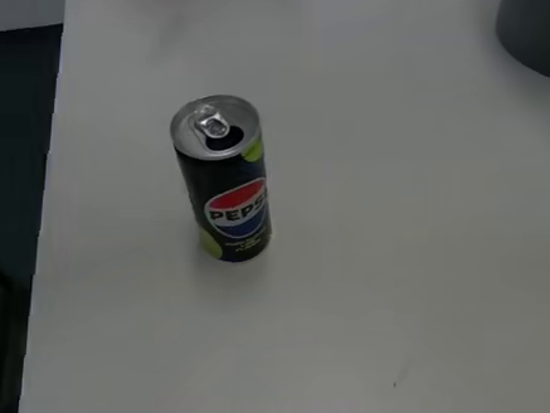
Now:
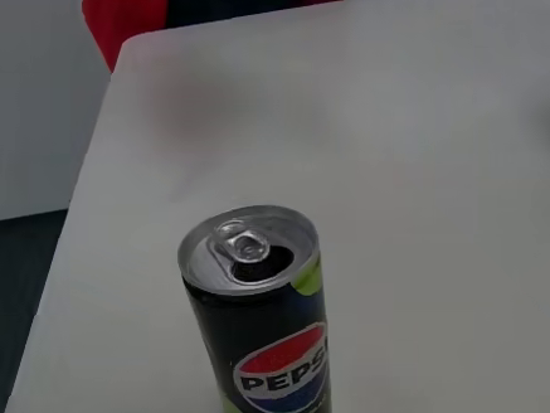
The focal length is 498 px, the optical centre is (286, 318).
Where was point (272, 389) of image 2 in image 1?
[229, 220]
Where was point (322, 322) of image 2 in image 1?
[263, 178]
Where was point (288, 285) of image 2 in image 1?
[240, 154]
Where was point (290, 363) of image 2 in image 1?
[240, 203]
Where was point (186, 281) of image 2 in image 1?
[176, 147]
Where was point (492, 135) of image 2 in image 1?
[433, 12]
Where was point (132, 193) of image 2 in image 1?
[114, 47]
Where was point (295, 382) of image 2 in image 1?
[243, 216]
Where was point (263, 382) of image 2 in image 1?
[223, 214]
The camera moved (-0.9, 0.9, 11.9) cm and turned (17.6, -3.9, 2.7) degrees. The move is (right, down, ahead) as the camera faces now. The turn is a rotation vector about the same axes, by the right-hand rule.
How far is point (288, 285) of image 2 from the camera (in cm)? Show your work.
Match in image 1: (240, 154)
Lens distortion: small
Without the rotation = (240, 154) rotated by (-17.6, 3.9, -2.7) degrees = (272, 314)
Parallax in y = 314 - 285 = 29 px
Pixels from centre = 314 - 318 = -4 px
Depth = (focal length * move down - pixels from centre * move ahead) / parallax = (498 * 0.9 - (-4) * 11.9) / 29 = (448.2 - (-47.6)) / 29 = 495.8 / 29 = 17.1 cm
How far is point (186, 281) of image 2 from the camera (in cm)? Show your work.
Match in image 1: (176, 147)
Lens distortion: small
Without the rotation = (176, 147) rotated by (-17.6, 3.9, -2.7) degrees = (212, 311)
Parallax in y = 311 - 281 = 30 px
Pixels from centre = 311 - 318 = -7 px
Depth = (focal length * move down - pixels from centre * move ahead) / parallax = (498 * 0.9 - (-7) * 11.9) / 30 = (448.2 - (-83.3)) / 30 = 531.5 / 30 = 17.7 cm
